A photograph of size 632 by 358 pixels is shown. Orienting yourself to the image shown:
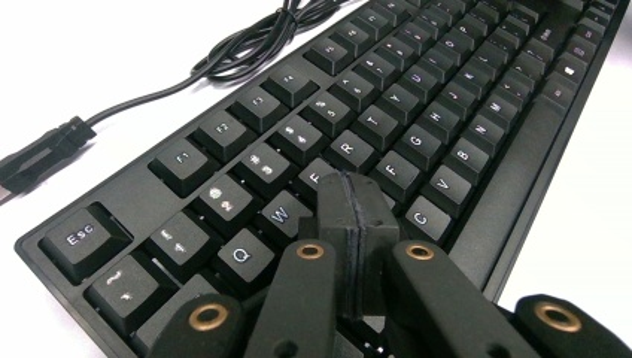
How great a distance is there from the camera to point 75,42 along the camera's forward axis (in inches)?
6.50

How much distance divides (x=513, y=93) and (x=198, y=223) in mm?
158

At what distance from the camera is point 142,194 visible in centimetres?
10.9

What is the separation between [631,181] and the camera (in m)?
0.165

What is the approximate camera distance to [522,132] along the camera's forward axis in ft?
0.485

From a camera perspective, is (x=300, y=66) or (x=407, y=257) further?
(x=300, y=66)

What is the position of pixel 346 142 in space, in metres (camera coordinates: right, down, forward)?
(0.012, -0.014, 0.128)

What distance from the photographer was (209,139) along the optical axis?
0.395 ft

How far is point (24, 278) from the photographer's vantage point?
10.7cm

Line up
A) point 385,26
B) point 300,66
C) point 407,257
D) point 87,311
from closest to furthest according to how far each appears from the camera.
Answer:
point 407,257 < point 87,311 < point 300,66 < point 385,26

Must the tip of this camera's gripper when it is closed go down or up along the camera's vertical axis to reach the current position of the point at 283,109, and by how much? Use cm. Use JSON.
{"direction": "up", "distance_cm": 3.6}

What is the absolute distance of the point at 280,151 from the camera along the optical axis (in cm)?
12.7

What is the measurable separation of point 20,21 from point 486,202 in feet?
0.793

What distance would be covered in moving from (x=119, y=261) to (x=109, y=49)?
4.94 inches

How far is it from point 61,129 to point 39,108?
0.098ft

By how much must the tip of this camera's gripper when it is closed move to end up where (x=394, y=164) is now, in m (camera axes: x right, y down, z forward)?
(0.021, -0.013, 0.013)

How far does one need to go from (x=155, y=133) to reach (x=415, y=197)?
0.115 m

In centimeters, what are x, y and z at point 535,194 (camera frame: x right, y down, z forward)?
(9.3, 0.7, 13.5)

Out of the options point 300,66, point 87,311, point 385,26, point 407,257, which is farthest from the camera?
point 385,26

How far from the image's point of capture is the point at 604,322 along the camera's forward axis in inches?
4.87

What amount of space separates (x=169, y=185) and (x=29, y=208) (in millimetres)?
56

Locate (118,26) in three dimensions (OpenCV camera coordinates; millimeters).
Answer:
(-108, -84, 176)

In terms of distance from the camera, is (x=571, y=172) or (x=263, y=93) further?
(x=571, y=172)

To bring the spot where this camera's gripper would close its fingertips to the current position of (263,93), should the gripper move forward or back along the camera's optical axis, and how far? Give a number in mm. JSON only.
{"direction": "forward", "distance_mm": 20}

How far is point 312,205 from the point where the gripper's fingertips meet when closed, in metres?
0.011

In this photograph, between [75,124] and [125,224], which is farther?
[75,124]

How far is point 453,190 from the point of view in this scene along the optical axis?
0.410 feet
